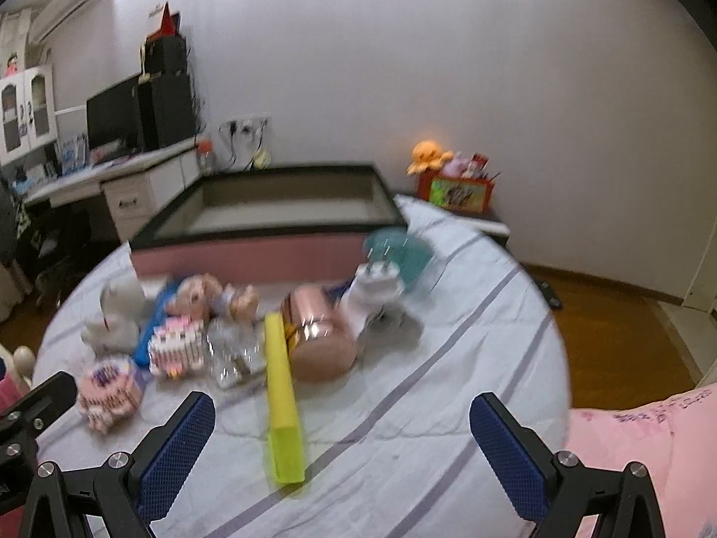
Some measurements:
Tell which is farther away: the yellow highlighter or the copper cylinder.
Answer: the copper cylinder
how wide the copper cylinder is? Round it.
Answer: 4 cm
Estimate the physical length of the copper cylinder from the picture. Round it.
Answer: 7 cm
